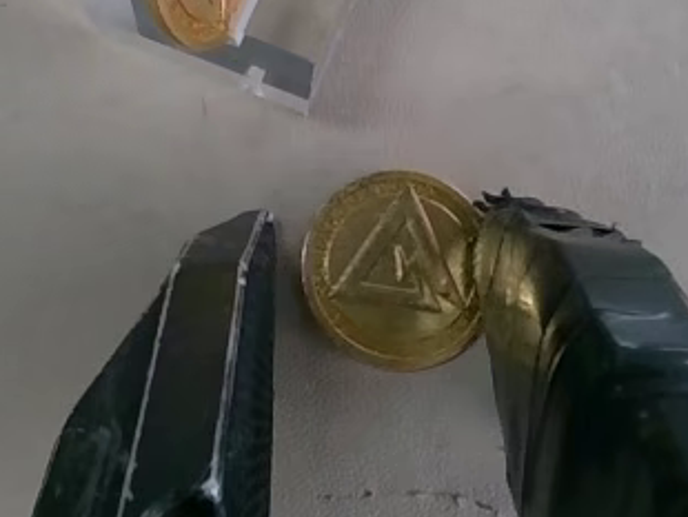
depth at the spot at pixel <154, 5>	8 cm
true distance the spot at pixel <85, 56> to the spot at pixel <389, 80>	4 cm
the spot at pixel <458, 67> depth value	11 cm
